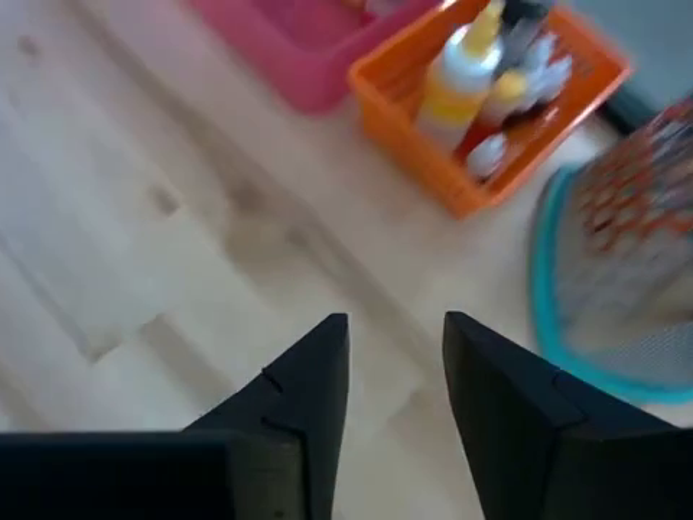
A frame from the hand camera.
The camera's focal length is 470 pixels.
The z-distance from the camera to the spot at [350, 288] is 280 mm.
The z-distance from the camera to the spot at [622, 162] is 250 mm.
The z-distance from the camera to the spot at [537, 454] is 62 mm.
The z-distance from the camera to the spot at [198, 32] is 331 mm.
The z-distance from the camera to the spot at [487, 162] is 273 mm.
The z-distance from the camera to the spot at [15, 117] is 293 mm.
